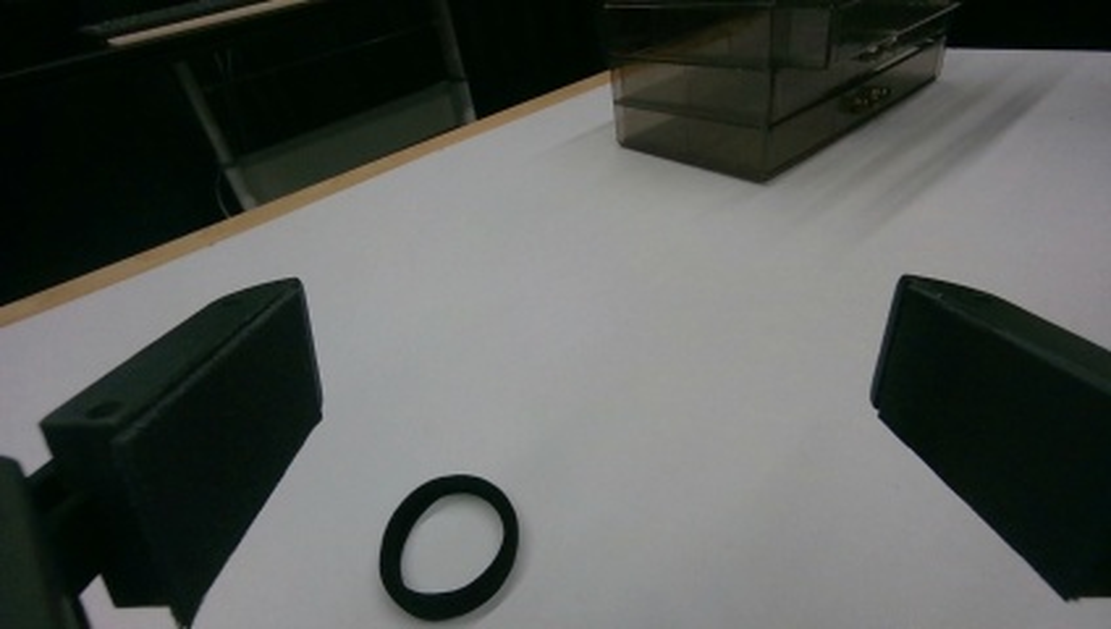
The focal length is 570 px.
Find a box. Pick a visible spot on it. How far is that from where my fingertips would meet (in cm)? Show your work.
Where the fingertips would meet: pixel (606, 324), depth: about 11.2 cm
Box: pixel (750, 79), depth: about 33.1 cm
Forward = object depth - fingertip depth = 33.1 - 11.2 = 21.9 cm
Right of the fingertips: about 10.4 cm
Down from the fingertips: about -13.9 cm
Straight-line distance = sqrt(forward^2 + right^2 + down^2) = sqrt(21.9^2 + 10.4^2 + (-13.9)^2) = 27.9 cm
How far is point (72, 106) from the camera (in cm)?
137.3
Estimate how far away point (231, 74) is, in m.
1.530
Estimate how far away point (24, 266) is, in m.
1.448
